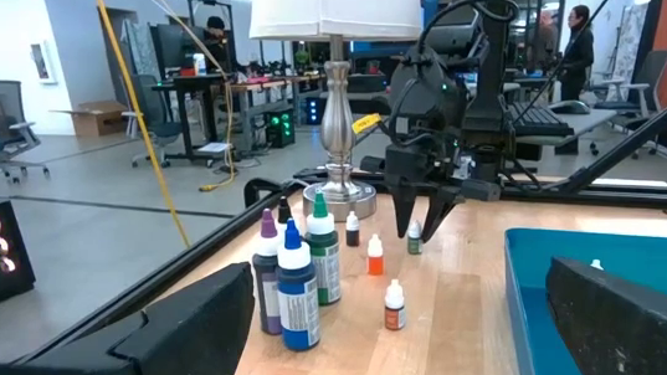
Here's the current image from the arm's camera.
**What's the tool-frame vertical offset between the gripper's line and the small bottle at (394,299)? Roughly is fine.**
0.16 metres down

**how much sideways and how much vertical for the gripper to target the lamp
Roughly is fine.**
0.07 metres left / 0.11 metres up

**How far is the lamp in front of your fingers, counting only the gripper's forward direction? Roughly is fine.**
0.42 metres

